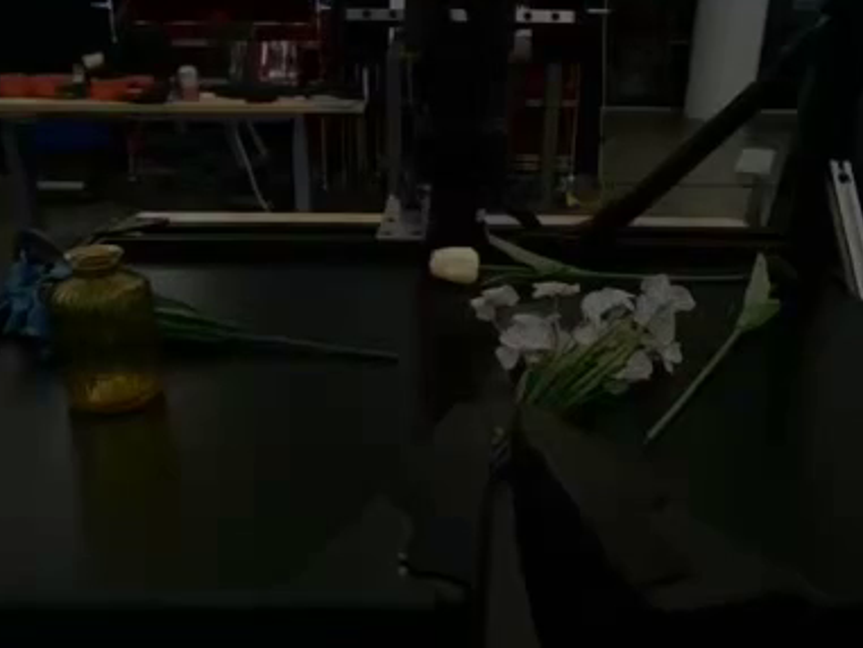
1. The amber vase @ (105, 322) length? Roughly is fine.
About 10 cm.
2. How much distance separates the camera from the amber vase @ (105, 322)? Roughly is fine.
About 44 cm.
